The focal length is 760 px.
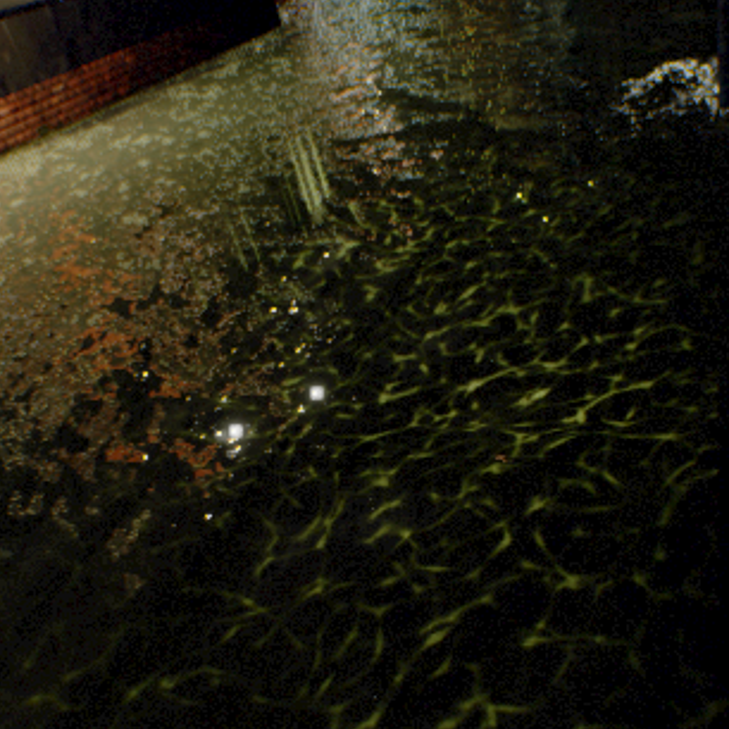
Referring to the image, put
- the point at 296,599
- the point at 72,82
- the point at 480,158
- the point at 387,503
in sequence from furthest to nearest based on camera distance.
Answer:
the point at 480,158 > the point at 72,82 > the point at 387,503 > the point at 296,599

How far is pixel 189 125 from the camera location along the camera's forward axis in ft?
41.3

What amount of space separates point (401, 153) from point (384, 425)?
37.4 ft

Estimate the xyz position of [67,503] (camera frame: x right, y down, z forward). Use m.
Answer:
(-3.52, 1.71, 9.08)

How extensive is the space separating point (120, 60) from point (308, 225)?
184 inches

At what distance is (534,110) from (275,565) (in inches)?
553

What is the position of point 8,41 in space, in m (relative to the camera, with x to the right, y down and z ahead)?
(-4.03, -3.55, 9.68)

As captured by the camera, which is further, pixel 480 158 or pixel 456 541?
pixel 480 158

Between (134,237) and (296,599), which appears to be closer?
(296,599)

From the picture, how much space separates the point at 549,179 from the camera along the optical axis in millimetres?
16582

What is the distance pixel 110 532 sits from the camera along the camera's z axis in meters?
8.73

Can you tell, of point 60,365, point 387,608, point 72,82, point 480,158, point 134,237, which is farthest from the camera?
point 480,158

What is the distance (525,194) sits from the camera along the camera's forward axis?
54.2 feet

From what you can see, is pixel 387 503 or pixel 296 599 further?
pixel 387 503

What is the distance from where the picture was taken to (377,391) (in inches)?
426

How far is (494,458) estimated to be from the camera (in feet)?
27.9

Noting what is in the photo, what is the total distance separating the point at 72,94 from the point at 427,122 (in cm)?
1085

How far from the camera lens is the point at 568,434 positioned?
8.52 m

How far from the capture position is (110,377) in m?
10.6

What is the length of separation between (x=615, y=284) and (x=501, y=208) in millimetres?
5004

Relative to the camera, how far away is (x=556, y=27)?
593 inches

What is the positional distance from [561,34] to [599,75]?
132 inches

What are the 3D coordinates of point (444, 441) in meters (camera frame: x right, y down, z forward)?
(0.98, 0.98, 9.07)
